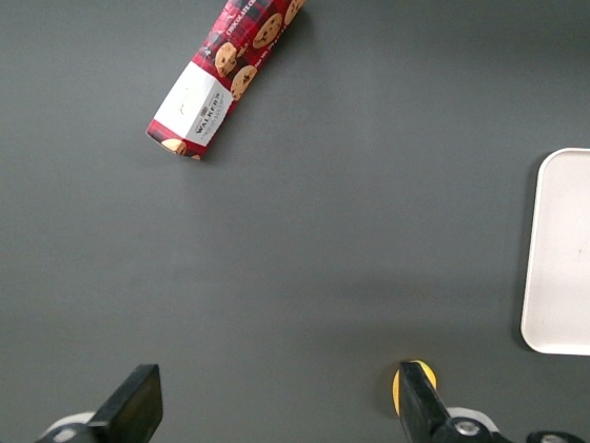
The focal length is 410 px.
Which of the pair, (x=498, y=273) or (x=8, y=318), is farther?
(x=8, y=318)

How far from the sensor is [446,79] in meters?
0.502

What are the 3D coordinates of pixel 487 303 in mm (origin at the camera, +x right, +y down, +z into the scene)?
(252, 107, 523)

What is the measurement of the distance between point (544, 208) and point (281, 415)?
439 millimetres

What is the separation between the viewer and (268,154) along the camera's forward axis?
522 mm

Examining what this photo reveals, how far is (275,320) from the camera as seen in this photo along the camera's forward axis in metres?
0.538

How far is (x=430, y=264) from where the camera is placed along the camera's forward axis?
1.714ft

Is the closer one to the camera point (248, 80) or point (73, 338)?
point (248, 80)

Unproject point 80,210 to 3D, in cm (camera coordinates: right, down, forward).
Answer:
(-27.9, -1.4, 53.9)

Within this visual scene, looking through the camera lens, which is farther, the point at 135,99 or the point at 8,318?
the point at 8,318

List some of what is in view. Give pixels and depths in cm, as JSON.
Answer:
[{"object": "red cookie box", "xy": [230, 62], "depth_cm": 44.9}, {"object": "tray", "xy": [588, 251], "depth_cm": 51.1}]

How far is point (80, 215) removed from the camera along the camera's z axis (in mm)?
540

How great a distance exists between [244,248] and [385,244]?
18.1 centimetres

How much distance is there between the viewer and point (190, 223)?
53.4 centimetres

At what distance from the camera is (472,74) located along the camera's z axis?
500mm

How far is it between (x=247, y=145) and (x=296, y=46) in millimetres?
135

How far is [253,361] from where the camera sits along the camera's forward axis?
1.787 ft

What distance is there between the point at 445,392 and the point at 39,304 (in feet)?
1.834
